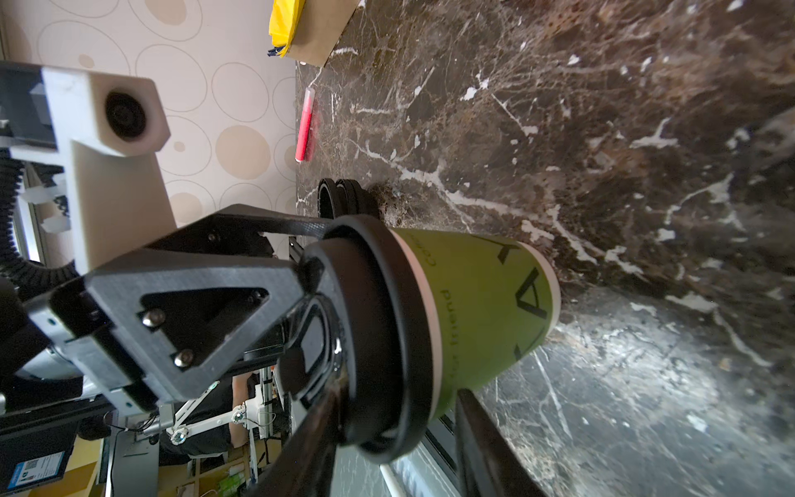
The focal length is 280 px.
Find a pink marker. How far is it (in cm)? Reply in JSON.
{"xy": [310, 90], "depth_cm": 46.6}
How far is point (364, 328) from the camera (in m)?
0.08
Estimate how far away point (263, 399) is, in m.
1.17
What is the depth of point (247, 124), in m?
0.60
